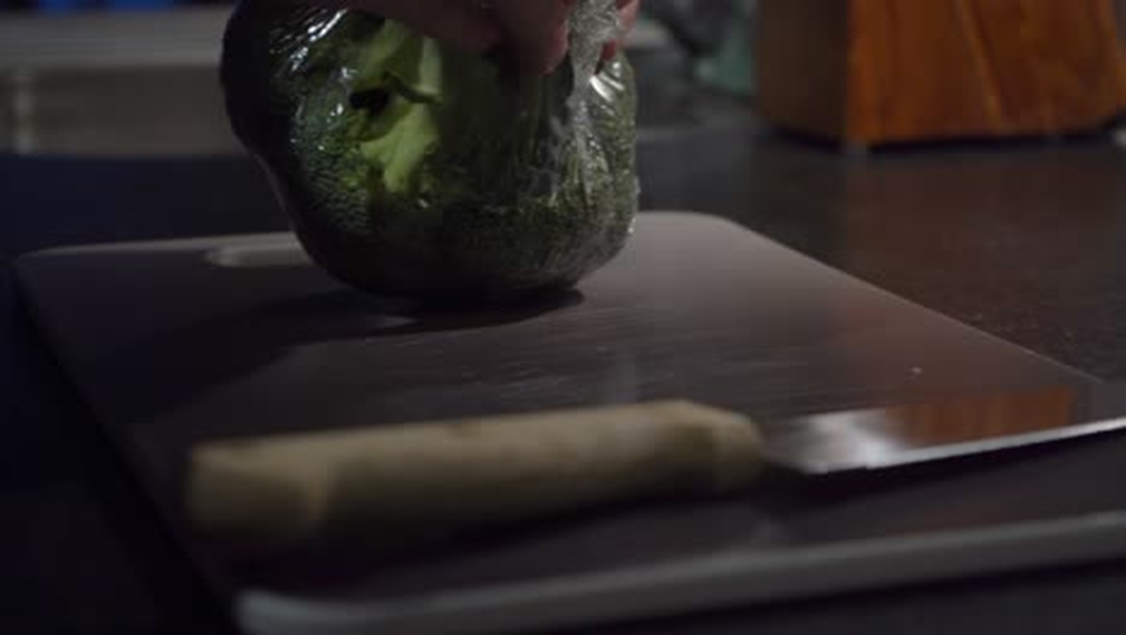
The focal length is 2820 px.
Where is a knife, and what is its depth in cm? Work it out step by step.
Pixel: (576, 460)
Opposite edges: (186, 496), (1124, 424)
Apparent size = sqrt((1124 - 186)^2 + (496 - 424)^2) = 941 px
Physical size ≈ 19.0 cm
Depth = focal length * physical size / apparent size = 2820 * 19.0 / 941 = 56.9 cm
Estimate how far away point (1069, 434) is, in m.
0.648
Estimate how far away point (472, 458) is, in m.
0.562
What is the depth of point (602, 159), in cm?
78.4
